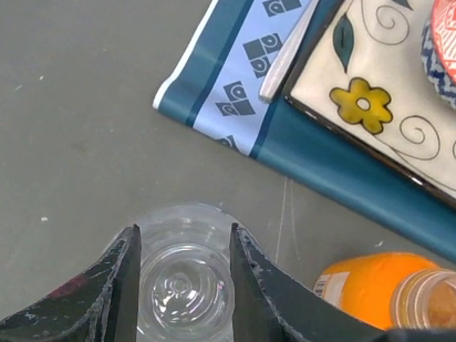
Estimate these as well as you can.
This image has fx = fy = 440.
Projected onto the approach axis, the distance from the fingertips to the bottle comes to 0.014 metres.
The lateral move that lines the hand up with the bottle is 0.098 metres right.
